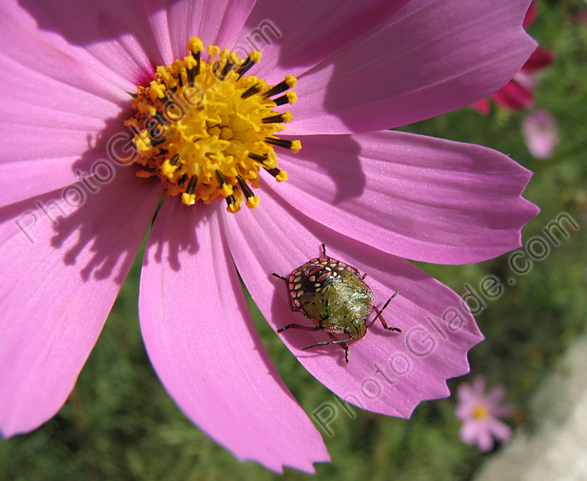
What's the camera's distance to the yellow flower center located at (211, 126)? 0.076 metres
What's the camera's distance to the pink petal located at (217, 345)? 0.076 metres
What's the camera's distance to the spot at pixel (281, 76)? 0.082 metres
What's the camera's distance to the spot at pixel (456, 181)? 0.083 metres
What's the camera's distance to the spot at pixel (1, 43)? 0.063 metres
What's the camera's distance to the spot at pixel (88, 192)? 0.073 metres
